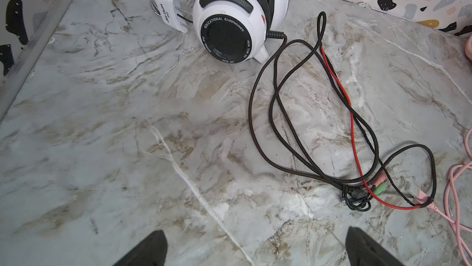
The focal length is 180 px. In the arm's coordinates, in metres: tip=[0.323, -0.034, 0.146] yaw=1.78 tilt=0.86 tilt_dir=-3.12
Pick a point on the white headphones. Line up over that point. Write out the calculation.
White headphones: pixel (234, 21)
Going straight down, the gripper lands at: (231, 226)
Error right in the image ≈ -0.013 m
Error up in the image ≈ 0.207 m
Image right, in the arm's axes = (cos(yaw), sin(yaw)) = (cos(1.78), sin(1.78)) = (-0.208, 0.978)
Image up, in the arm's axes = (-sin(yaw), cos(yaw)) = (-0.978, -0.208)
Move = error right × image right + error up × image up = -0.013 × (-0.208, 0.978) + 0.207 × (-0.978, -0.208) = (-0.200, -0.056) m
Goal = tip + move = (0.323, -0.034) + (-0.200, -0.056) = (0.123, -0.090) m
Length of the move = √((-0.200)² + (-0.056)²) = 0.208 m
Lined up before the move (within 0.02 m)? 0.208 ≥ 0.02, so no
